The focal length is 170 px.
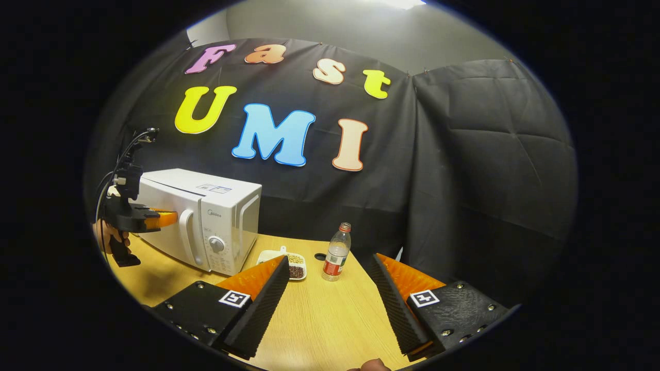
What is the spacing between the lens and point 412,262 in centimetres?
64.3

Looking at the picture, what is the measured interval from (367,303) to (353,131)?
80.1 cm

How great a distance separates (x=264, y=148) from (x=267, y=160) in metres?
0.063

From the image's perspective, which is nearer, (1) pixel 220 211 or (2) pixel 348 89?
(1) pixel 220 211

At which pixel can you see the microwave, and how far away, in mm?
(205, 216), 273 mm

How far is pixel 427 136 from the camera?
717 mm

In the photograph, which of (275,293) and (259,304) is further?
(275,293)

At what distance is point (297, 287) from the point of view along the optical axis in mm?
359

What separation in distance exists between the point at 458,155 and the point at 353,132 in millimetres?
525

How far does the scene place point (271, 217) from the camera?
2.339 feet

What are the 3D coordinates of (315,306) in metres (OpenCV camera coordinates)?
(-0.035, 0.314, 0.296)

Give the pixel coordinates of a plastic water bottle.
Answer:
(336, 252)

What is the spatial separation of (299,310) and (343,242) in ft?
0.751

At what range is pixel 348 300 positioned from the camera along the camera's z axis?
0.335 metres

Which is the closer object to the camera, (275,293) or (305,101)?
(275,293)

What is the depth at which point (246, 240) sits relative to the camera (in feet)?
1.391

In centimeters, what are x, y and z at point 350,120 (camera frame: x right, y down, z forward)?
(9.8, -39.3, 76.2)

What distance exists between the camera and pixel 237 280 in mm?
84

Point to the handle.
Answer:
(184, 234)

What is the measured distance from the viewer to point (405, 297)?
0.070 metres
